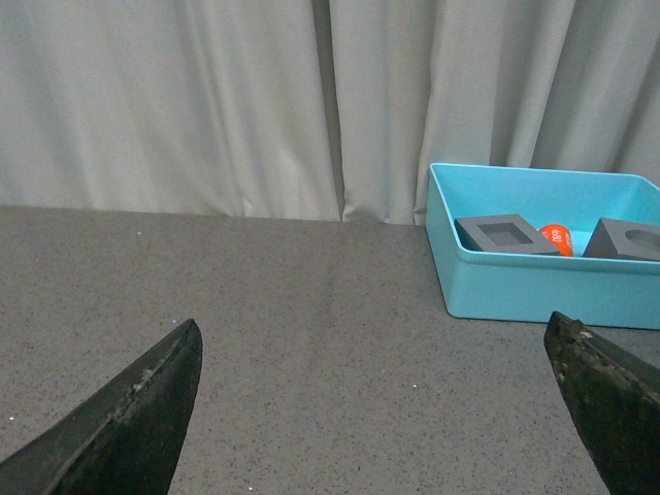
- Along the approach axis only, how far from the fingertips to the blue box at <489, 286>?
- Around 29.7 cm forward.
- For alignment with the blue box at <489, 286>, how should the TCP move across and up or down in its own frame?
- It's 16.8 cm right and 19.2 cm down in the gripper's frame.
